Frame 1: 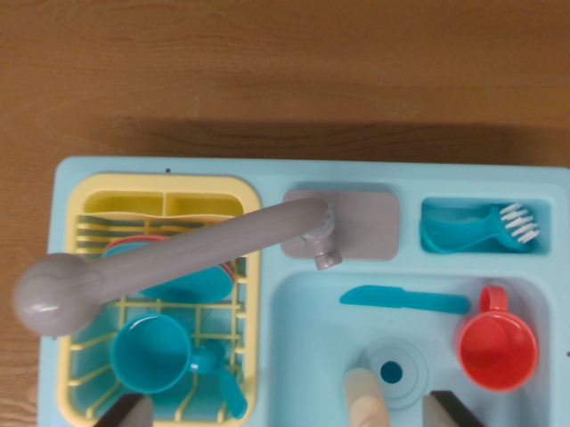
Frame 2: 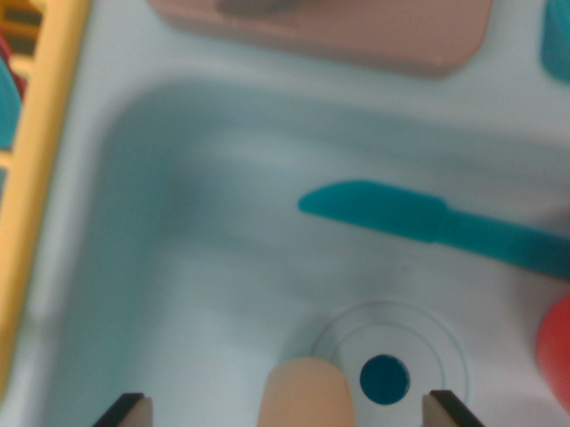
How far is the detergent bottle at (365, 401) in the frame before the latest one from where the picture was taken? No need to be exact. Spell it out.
three hundred seventy-one millimetres
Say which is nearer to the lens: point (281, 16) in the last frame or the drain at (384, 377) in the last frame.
point (281, 16) in the last frame
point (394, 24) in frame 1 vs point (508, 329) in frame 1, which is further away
point (394, 24) in frame 1
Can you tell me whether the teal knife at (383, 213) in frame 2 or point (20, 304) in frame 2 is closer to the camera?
point (20, 304) in frame 2
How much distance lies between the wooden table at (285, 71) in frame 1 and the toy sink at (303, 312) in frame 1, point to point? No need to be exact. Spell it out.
two hundred twenty-six millimetres
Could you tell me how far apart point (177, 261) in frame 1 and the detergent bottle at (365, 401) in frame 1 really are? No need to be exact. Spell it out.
two hundred eight millimetres
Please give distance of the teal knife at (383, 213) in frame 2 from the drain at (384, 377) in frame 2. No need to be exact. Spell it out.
sixty-one millimetres
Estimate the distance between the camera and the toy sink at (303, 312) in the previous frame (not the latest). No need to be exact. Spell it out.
four hundred fifty-nine millimetres
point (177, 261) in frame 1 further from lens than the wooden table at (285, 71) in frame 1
no
